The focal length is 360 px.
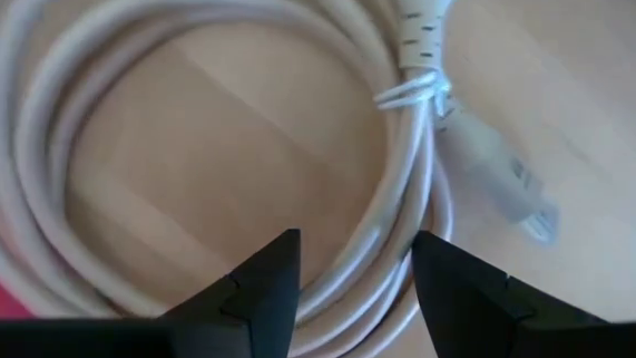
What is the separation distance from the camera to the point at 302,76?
115mm

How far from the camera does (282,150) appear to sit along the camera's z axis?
120 millimetres

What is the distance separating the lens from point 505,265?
122 millimetres

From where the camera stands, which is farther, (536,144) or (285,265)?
(536,144)

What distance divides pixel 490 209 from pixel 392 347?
61 millimetres

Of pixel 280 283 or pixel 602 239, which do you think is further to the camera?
pixel 602 239

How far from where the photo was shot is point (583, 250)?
0.12 metres

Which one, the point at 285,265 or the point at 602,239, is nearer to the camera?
the point at 285,265

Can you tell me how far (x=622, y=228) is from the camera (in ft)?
0.38

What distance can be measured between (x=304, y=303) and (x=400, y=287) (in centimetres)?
3.3

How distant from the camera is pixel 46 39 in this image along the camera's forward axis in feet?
0.39

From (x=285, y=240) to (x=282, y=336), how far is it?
0.94 inches

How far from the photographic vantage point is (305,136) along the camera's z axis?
119 mm

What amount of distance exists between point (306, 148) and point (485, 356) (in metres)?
0.08

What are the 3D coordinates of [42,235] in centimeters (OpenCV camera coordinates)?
(-9.1, 1.9, 12.0)

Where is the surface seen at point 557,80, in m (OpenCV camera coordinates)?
(0.075, -0.031, 0.110)

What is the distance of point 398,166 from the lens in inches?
4.06

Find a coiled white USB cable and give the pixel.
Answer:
(212, 152)
